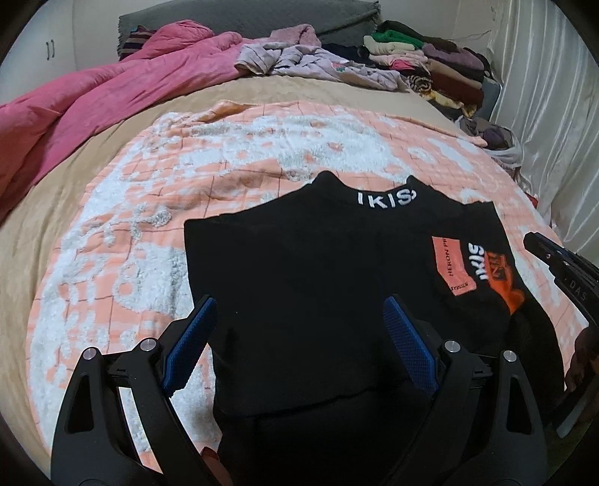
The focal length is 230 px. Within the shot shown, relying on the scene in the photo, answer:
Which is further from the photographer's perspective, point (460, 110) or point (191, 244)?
point (460, 110)

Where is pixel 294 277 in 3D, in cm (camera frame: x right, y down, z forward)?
(-0.3, 2.8, 16.7)

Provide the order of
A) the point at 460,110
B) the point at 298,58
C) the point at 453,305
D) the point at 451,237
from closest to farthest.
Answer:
the point at 453,305 < the point at 451,237 < the point at 298,58 < the point at 460,110

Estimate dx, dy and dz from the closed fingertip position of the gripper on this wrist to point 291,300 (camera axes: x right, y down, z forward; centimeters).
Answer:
(-0.5, 0.8, 2.4)

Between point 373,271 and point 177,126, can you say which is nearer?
point 373,271

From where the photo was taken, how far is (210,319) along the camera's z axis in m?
0.102

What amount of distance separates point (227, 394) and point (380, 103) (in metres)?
0.764

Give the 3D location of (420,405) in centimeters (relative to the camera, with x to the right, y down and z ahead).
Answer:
(9.3, 12.7, 12.2)

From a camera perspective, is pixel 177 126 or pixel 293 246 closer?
pixel 293 246

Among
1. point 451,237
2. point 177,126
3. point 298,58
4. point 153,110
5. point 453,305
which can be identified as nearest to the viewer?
point 453,305

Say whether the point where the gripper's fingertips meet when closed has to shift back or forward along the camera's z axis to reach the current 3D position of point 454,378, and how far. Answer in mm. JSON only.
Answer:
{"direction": "back", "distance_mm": 81}

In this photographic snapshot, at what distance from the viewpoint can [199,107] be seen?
46.2 cm

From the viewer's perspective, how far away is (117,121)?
431mm

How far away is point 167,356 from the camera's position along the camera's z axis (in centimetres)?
6.4

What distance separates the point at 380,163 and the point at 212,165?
0.816 feet

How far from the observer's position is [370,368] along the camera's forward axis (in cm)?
13.5

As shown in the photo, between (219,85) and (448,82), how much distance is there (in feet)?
5.077

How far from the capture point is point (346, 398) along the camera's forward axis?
0.127 meters

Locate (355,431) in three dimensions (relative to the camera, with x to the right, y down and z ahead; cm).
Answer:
(3.8, 13.2, 11.2)

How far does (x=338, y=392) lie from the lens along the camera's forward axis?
0.122m

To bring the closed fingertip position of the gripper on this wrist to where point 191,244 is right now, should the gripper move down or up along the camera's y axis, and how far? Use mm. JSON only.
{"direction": "up", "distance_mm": 30}

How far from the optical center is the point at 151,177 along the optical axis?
0.268 metres

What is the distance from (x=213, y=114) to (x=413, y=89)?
1391mm

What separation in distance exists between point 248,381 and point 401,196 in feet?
0.812

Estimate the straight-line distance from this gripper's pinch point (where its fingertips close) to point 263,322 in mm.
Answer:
34

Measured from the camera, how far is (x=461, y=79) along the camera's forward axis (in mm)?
1046

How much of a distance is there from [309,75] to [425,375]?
0.901m
